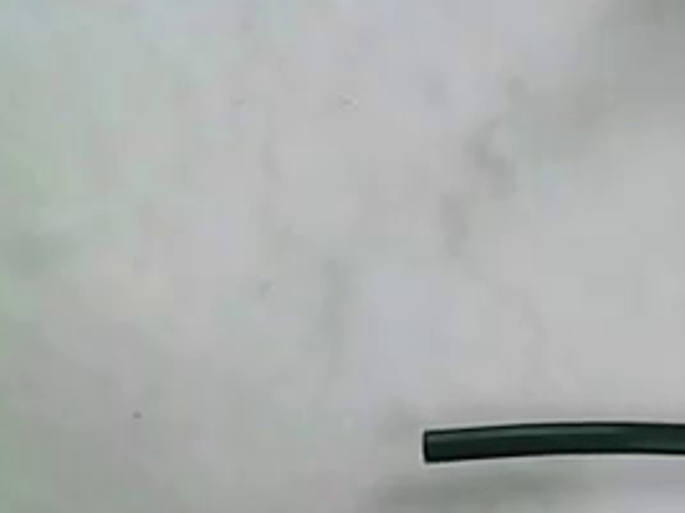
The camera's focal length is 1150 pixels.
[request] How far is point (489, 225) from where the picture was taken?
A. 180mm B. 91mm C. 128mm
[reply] A
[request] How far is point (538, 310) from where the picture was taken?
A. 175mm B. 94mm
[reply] A
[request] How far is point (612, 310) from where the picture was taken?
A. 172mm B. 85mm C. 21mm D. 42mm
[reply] A
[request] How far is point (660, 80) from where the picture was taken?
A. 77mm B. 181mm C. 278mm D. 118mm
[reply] B
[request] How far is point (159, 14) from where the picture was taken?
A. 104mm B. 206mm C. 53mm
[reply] B
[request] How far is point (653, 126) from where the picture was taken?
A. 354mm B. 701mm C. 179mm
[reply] C
